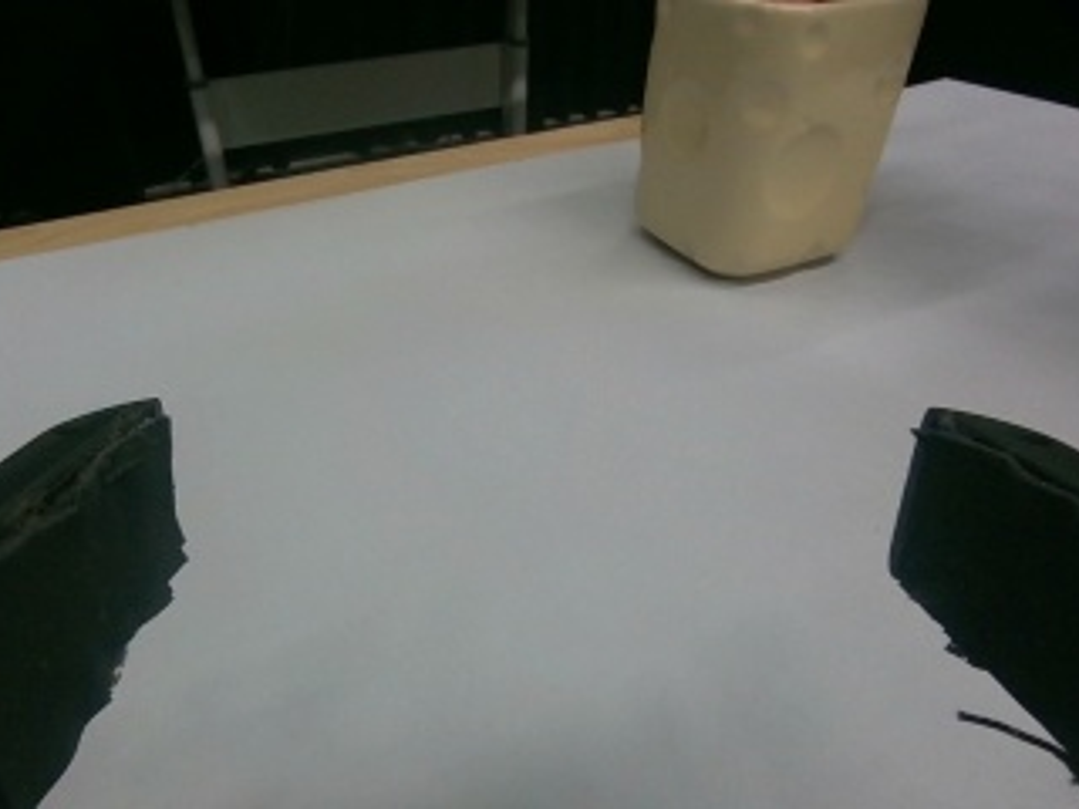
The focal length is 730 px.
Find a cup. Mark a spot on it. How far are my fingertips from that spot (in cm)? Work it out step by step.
Where the fingertips would meet: pixel (527, 453), depth ≈ 11.4 cm
Cup: pixel (770, 129), depth ≈ 28.0 cm
Forward = object depth − fingertip depth = 28.0 − 11.4 = 16.6 cm
Right of the fingertips ≈ 10.7 cm
Down from the fingertips ≈ -11.3 cm
Distance = √(forward² + right² + down²) = √(16.6² + 10.7² + (-11.3)²) = 22.8 cm
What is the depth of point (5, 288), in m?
0.334
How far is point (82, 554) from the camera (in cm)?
6.9
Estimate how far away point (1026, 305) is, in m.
0.308
